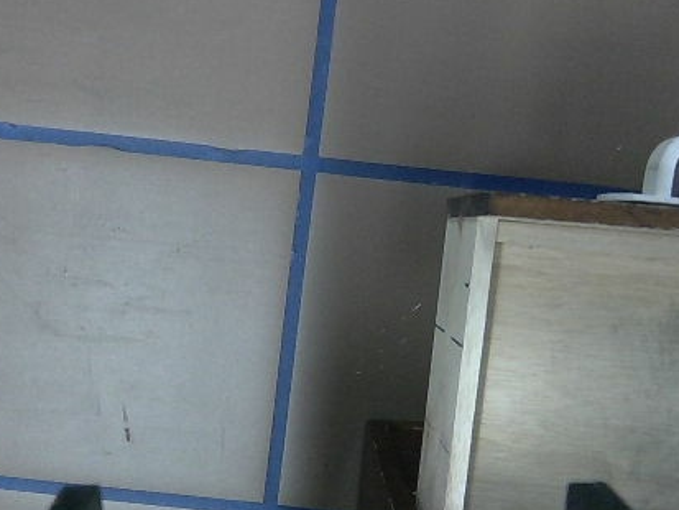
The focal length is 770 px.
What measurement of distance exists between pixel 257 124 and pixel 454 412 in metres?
0.223

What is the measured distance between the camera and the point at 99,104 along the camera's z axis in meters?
0.479

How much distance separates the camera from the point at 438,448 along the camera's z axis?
401mm

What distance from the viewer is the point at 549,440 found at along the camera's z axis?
1.275 ft

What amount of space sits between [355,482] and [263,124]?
0.247m

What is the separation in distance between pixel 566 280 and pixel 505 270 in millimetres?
30

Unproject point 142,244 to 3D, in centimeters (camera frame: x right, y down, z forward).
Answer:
(-12.8, -0.7, 49.1)

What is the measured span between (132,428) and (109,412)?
0.019m

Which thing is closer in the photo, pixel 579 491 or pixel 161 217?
pixel 579 491

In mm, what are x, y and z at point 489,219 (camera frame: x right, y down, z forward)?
(64, -15, 340)

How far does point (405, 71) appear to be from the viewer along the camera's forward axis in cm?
48.9

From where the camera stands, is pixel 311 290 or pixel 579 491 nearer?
pixel 579 491

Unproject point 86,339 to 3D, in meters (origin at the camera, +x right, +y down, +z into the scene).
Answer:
(-0.167, 0.056, 0.496)

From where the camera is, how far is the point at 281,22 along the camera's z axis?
481mm

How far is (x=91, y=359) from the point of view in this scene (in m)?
0.498

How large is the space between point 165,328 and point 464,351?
0.721ft

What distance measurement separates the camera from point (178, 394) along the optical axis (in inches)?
19.84

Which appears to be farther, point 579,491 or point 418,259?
point 418,259

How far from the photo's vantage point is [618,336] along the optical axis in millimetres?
388

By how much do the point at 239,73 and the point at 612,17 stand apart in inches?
9.08

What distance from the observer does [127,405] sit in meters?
0.503
